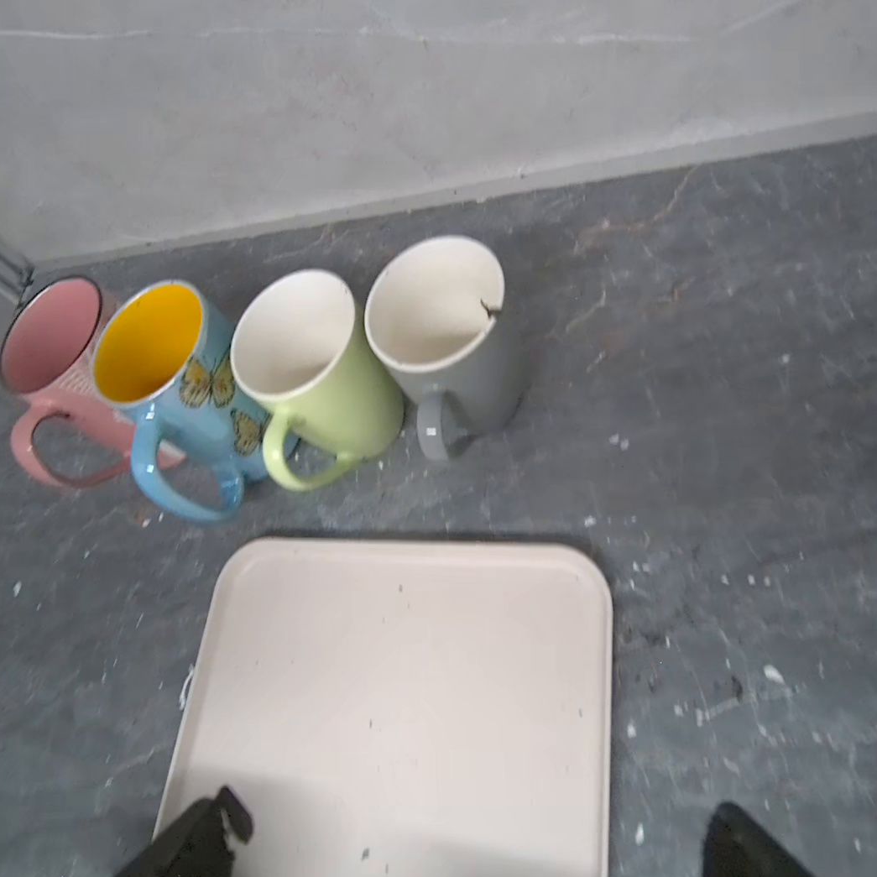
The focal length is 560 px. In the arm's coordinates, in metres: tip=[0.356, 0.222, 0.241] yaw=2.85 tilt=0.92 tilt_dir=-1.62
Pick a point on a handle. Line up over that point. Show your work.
Handle: at (276, 435)
Where the gripper would land: (589, 785)
Gap right in the image ≈ -0.150 m
Gap up in the image ≈ 0.171 m
Image right, in the arm's axes = (cos(yaw), sin(yaw)) = (cos(2.85), sin(2.85)) = (-0.958, 0.287)
Image up, in the arm's axes = (-sin(yaw), cos(yaw)) = (-0.287, -0.958)
Move = gap right × image right + gap up × image up = -0.150 × (-0.958, 0.287) + 0.171 × (-0.287, -0.958) = (0.095, -0.207) m
Target = tip + move = (0.356, 0.222) + (0.095, -0.207) = (0.451, 0.015) m
Length of the move = √(0.095² + (-0.207)²) = 0.228 m
Lined up before moving (within 0.02 m)? 0.228 ≥ 0.02, so no
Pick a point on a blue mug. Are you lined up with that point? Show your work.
Blue mug: at (159, 351)
Where the gripper would land: (589, 785)
Gap right in the image ≈ -0.258 m
Gap up in the image ≈ 0.254 m
Image right, in the arm's axes = (cos(yaw), sin(yaw)) = (cos(2.85), sin(2.85)) = (-0.958, 0.287)
Image up, in the arm's axes = (-sin(yaw), cos(yaw)) = (-0.287, -0.958)
Move = gap right × image right + gap up × image up = -0.258 × (-0.958, 0.287) + 0.254 × (-0.287, -0.958) = (0.174, -0.317) m
Target = tip + move = (0.356, 0.222) + (0.174, -0.317) = (0.530, -0.095) m
Length of the move = √(0.174² + (-0.317)²) = 0.362 m
Lined up (within 0.02 m)? 0.362 ≥ 0.02, so no
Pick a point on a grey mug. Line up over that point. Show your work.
Grey mug: at (477, 347)
Where the gripper would land: (589, 785)
Gap right in the image ≈ -0.030 m
Gap up in the image ≈ 0.194 m
Image right, in the arm's axes = (cos(yaw), sin(yaw)) = (cos(2.85), sin(2.85)) = (-0.958, 0.287)
Image up, in the arm's axes = (-sin(yaw), cos(yaw)) = (-0.287, -0.958)
Move = gap right × image right + gap up × image up = -0.030 × (-0.958, 0.287) + 0.194 × (-0.287, -0.958) = (-0.027, -0.194) m
Target = tip + move = (0.356, 0.222) + (-0.027, -0.194) = (0.329, 0.028) m
Length of the move = √((-0.027)² + (-0.194)²) = 0.196 m
Lined up before moving (within 0.02 m)? 0.196 ≥ 0.02, so no
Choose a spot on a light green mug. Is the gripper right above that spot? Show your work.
Light green mug: at (354, 417)
Where the gripper would land: (589, 785)
Gap right in the image ≈ -0.120 m
Gap up in the image ≈ 0.196 m
Image right, in the arm's axes = (cos(yaw), sin(yaw)) = (cos(2.85), sin(2.85)) = (-0.958, 0.287)
Image up, in the arm's axes = (-sin(yaw), cos(yaw)) = (-0.287, -0.958)
Move = gap right × image right + gap up × image up = -0.120 × (-0.958, 0.287) + 0.196 × (-0.287, -0.958) = (0.059, -0.222) m
Target = tip + move = (0.356, 0.222) + (0.059, -0.222) = (0.415, 0.000) m
Length of the move = √(0.059² + (-0.222)²) = 0.230 m
Lined up (within 0.02 m)? 0.230 ≥ 0.02, so no
